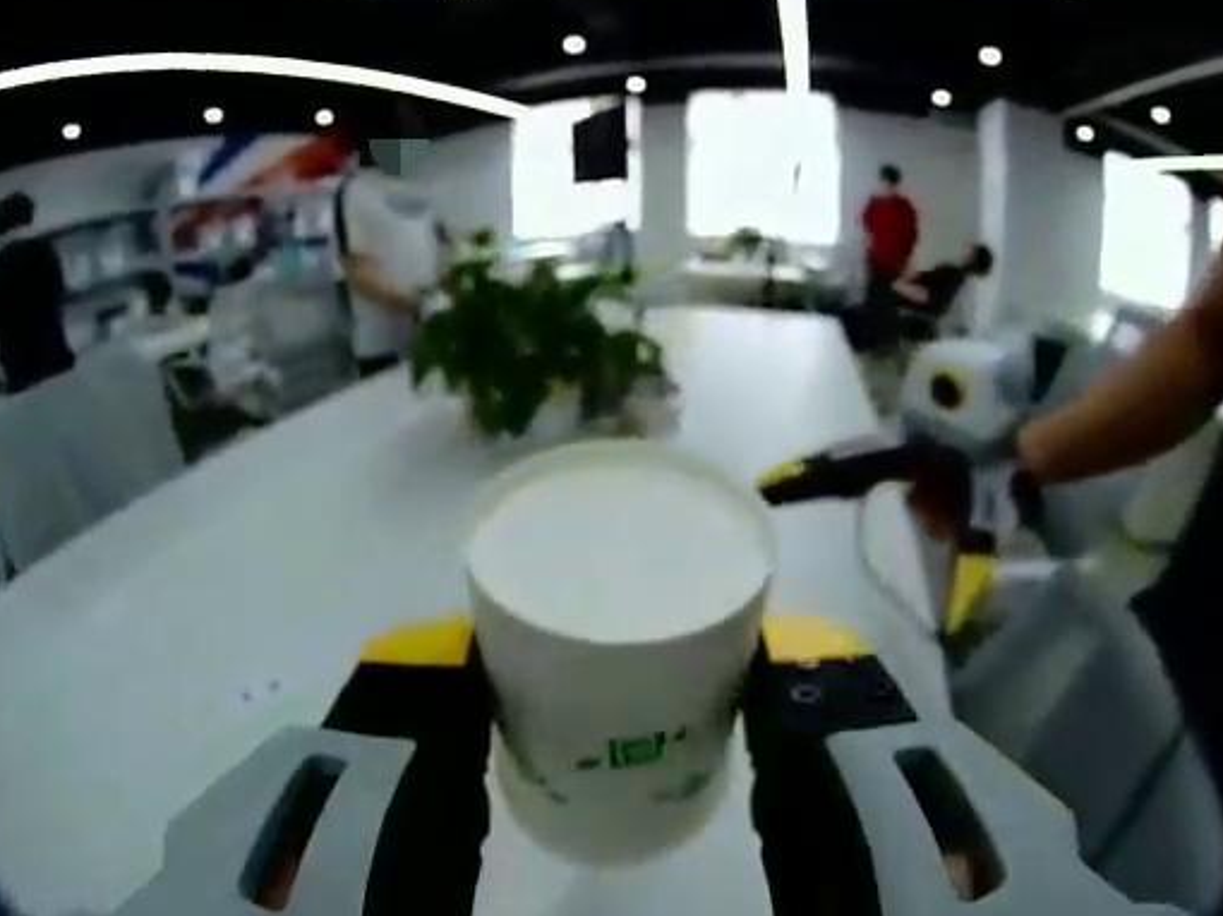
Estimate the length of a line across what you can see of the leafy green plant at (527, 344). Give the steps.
Real size ~ 34.0 cm
Endpoints: (432, 317), (647, 378)
Size in the image = sqrt((647 - 432)**2 + (378 - 317)**2) = 223 px
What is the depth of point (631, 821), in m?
0.08
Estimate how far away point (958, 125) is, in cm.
366.1
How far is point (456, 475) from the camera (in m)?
0.76
